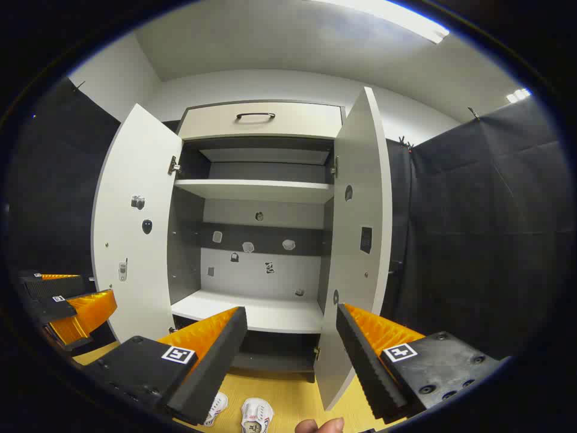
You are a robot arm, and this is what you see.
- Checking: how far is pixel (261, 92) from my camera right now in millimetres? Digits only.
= 1173
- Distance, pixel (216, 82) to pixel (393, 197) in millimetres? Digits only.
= 1719
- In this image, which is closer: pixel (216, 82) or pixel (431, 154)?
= pixel (431, 154)
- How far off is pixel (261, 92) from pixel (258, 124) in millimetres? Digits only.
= 1026
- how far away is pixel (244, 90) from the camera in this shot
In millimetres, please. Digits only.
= 1166
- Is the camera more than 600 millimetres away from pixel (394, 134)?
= yes
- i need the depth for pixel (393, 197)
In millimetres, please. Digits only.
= 1097
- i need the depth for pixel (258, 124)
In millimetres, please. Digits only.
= 502
